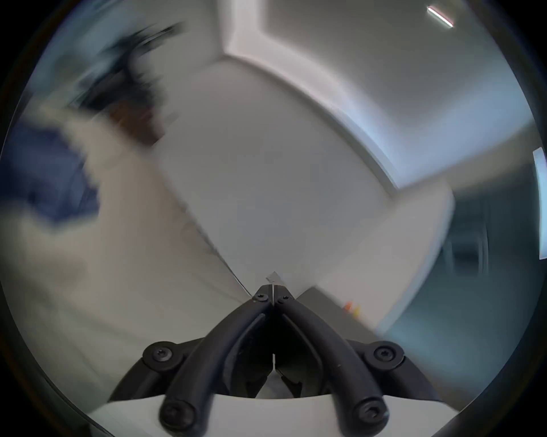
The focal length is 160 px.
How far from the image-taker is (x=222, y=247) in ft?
4.443

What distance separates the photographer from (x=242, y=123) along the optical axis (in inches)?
63.65

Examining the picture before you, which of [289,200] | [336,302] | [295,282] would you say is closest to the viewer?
[336,302]

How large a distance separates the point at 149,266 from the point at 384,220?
6.592 feet

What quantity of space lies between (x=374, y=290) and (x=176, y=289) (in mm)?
1176

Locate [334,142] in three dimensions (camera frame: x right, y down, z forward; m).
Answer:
(0.715, -0.907, 1.692)

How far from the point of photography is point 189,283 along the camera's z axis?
0.612 metres

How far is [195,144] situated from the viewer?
151.9 centimetres

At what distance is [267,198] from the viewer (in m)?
1.480

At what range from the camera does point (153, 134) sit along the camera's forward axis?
1.381 m

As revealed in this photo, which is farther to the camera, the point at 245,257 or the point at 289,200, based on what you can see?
the point at 289,200

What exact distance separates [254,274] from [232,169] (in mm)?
1001

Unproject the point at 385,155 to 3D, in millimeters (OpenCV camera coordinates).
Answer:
(1277, -732, 1476)

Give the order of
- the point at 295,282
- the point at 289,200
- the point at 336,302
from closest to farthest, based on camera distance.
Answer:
the point at 336,302, the point at 295,282, the point at 289,200

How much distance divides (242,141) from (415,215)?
80.70 inches

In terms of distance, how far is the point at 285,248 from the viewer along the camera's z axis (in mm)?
1404

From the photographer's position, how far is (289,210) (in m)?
1.476

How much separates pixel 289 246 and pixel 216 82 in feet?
8.173

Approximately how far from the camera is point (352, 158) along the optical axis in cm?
168.0

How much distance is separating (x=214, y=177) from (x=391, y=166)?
192.6 centimetres

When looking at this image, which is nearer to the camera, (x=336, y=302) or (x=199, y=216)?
(x=336, y=302)

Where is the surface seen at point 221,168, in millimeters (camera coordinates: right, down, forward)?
(-512, -497, 1491)

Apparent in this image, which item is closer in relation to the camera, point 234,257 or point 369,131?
point 234,257
